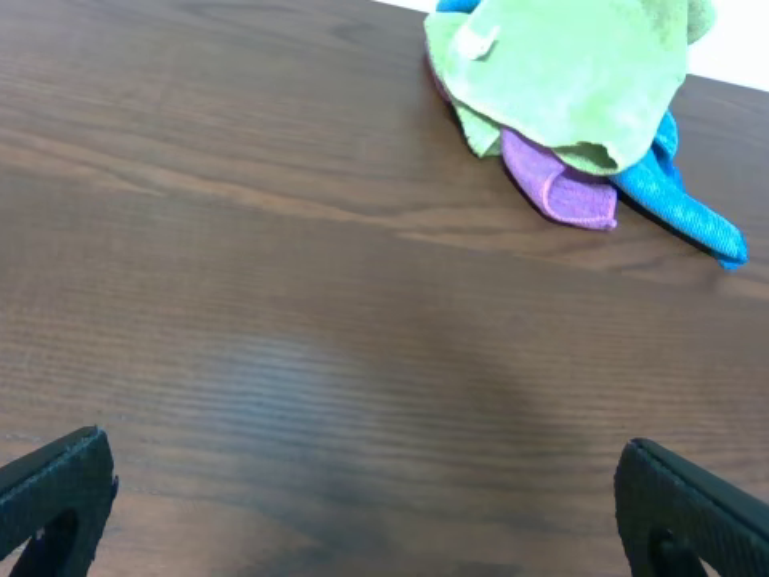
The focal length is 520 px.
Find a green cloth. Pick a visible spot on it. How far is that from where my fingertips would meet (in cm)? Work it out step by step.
Where the fingertips would meet: at (359, 477), depth ≈ 9.5 cm
Green cloth: at (577, 77), depth ≈ 35.7 cm
Forward = object depth - fingertip depth = 35.7 - 9.5 = 26.2 cm
Right of the fingertips ≈ 15.0 cm
Down from the fingertips ≈ -17.9 cm
Total distance = sqrt(forward^2 + right^2 + down^2) = sqrt(26.2^2 + 15.0^2 + (-17.9)^2) = 35.1 cm
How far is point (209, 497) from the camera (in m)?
0.203
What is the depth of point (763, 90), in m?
0.611
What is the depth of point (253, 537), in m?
0.197
